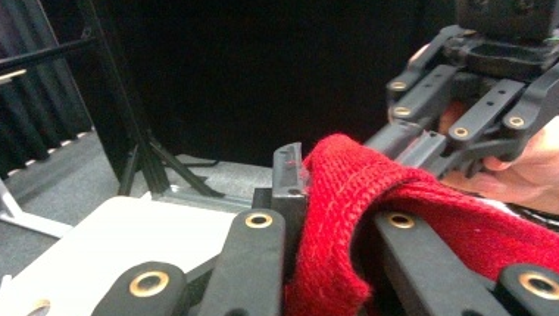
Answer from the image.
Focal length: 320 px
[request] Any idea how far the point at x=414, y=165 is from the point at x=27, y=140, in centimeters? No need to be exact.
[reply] Best guess: 252 cm.
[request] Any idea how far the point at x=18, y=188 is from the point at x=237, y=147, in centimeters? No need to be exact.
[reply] Best guess: 137 cm.
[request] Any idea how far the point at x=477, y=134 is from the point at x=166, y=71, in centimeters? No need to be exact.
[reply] Best guess: 152 cm.
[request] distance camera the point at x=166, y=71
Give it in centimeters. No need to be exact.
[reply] Depth: 148 cm.
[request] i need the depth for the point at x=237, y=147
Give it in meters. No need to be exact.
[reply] 1.56 m or so.
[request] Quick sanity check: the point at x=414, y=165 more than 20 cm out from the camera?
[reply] Nope.
